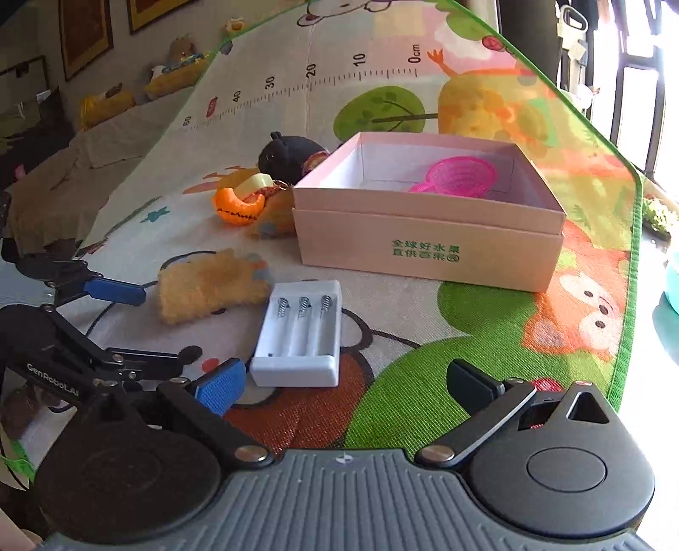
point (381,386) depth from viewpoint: 6.6 in
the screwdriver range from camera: Screwdriver not visible
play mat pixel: (425,373)
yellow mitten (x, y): Not visible
